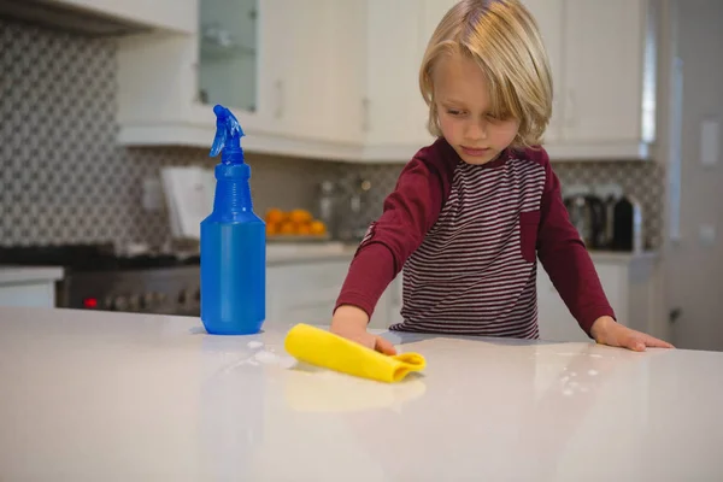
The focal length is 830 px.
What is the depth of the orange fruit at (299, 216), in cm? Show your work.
Endpoints: (289, 216), (312, 216)
Physical size ≈ 10.1 cm
Size in pixels = 312 − 289 = 23 px
Depth = focal length × physical size / size in pixels = 830 × 10.1 / 23 = 364.5 cm
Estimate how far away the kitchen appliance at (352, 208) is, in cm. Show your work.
Endpoints: (356, 174), (351, 241)
Physical size ≈ 34.1 cm
Size in pixels = √((356 − 351)² + (241 − 174)²) = 67 px
Depth = focal length × physical size / size in pixels = 830 × 34.1 / 67 = 422.4 cm
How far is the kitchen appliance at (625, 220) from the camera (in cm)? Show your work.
Endpoints: (629, 196), (627, 251)
Physical size ≈ 22.8 cm
Size in pixels = √((629 − 627)² + (251 − 196)²) = 55 px
Depth = focal length × physical size / size in pixels = 830 × 22.8 / 55 = 344.1 cm
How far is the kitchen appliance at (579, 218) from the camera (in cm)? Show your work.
Endpoints: (572, 196), (589, 246)
Physical size ≈ 22.4 cm
Size in pixels = √((589 − 572)² + (246 − 196)²) = 53 px
Depth = focal length × physical size / size in pixels = 830 × 22.4 / 53 = 350.8 cm
